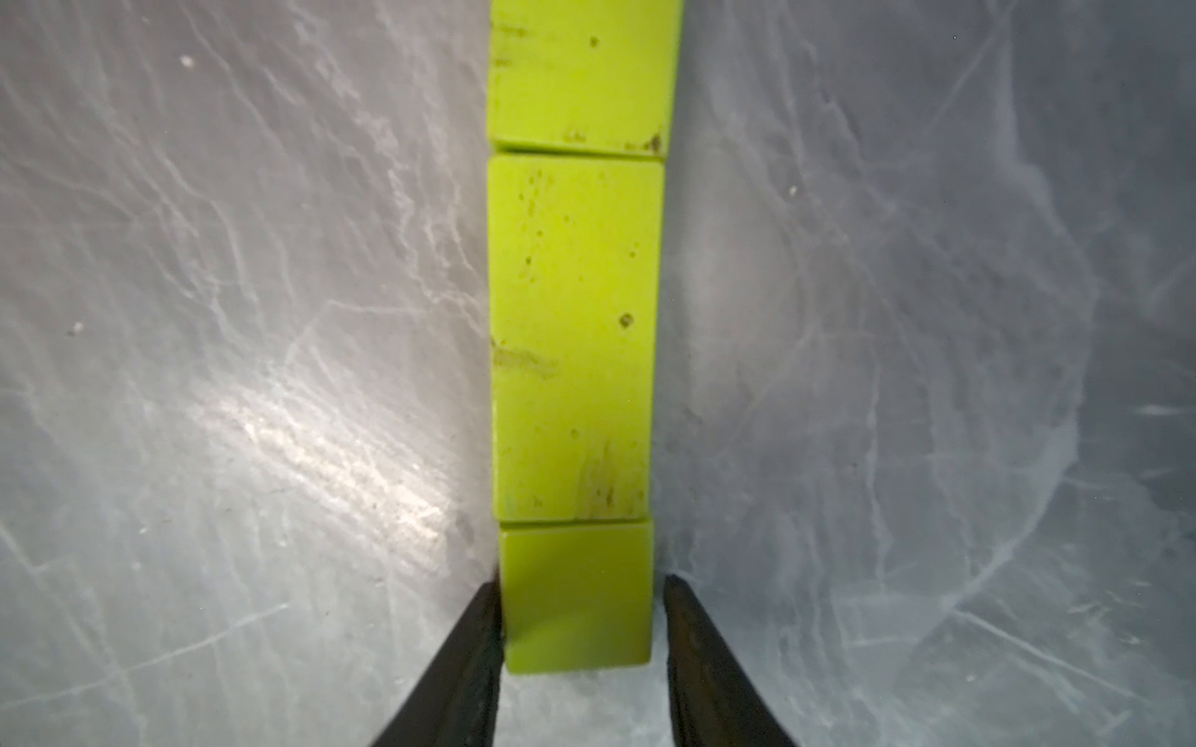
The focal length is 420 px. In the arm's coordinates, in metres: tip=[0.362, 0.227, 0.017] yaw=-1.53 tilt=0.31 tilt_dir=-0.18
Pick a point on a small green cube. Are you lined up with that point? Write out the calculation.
Small green cube: at (575, 602)
Where the gripper would land: (587, 604)
Offset right in the picture ≈ -0.004 m
Offset up in the picture ≈ 0.009 m
Picture right, in the arm's axes = (cos(yaw), sin(yaw)) = (cos(-1.53), sin(-1.53)) = (0.041, -0.999)
Picture up, in the arm's axes = (-sin(yaw), cos(yaw)) = (0.999, 0.041)
Move = offset right × picture right + offset up × picture up = -0.004 × (0.041, -0.999) + 0.009 × (0.999, 0.041) = (0.009, 0.004) m
Goal = tip + move = (0.362, 0.227) + (0.009, 0.004) = (0.371, 0.231) m
Length of the move = √(0.009² + 0.004²) = 0.010 m
Lined up (within 0.02 m)? 0.010 < 0.02, so yes
